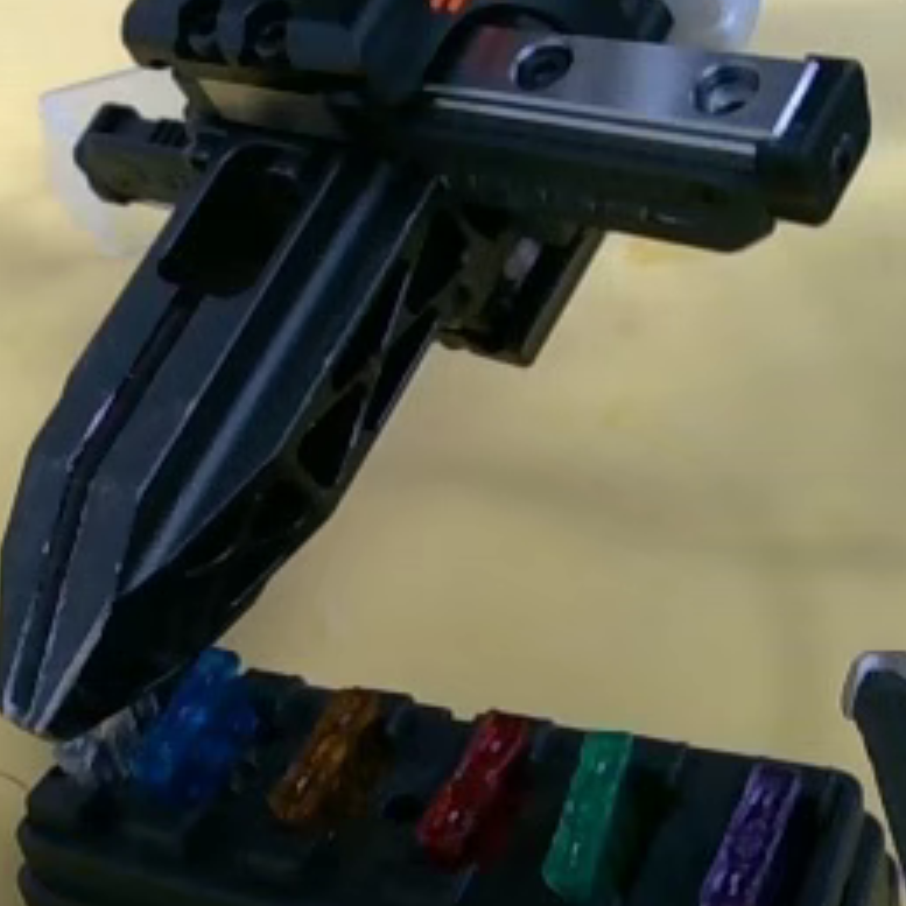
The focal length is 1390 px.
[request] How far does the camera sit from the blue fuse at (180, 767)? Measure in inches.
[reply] 6.0in
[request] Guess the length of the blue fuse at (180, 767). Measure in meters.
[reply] 0.017m
